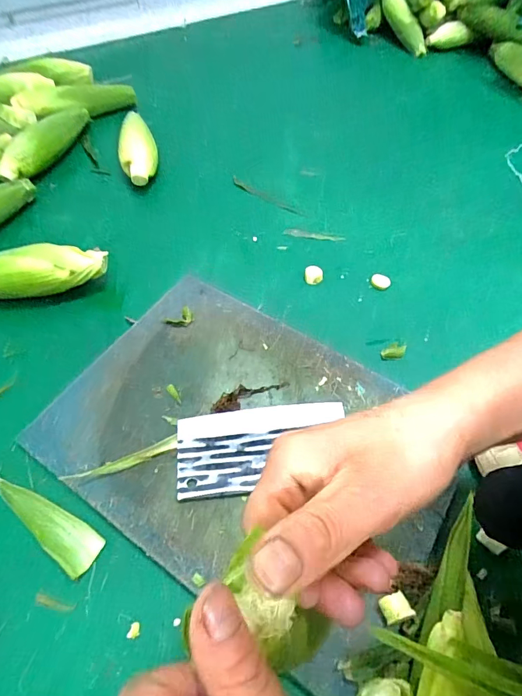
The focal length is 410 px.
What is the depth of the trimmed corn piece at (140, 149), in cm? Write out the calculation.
Edge pixels: (137, 112), (137, 186)
Actual size ≈ 13.7 cm
Size in pixels = 186 - 112 = 74 px
Distance from the camera = focal length · actual size / size in pixels = 410 · 13.7 / 74 = 75.9 cm
